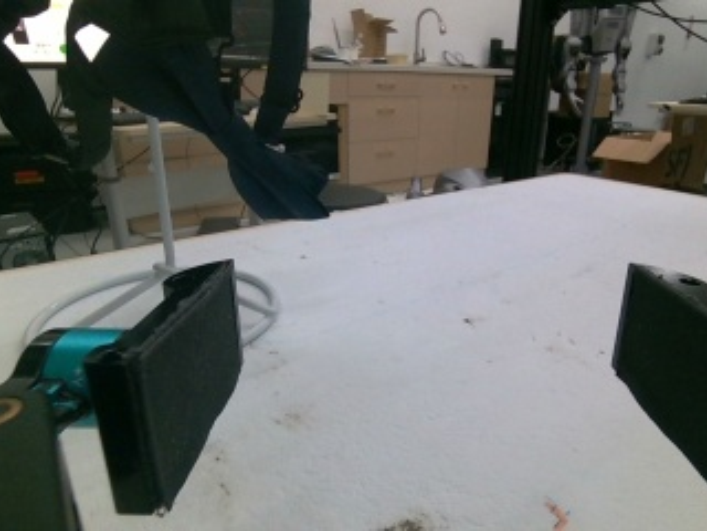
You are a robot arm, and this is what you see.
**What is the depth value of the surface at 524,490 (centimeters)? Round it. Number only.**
17

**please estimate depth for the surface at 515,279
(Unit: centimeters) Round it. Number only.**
34

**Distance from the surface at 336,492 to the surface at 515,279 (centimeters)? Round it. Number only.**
22

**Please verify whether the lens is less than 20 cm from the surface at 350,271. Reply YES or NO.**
NO

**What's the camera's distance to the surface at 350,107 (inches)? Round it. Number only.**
114

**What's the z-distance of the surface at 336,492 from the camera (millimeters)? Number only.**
169

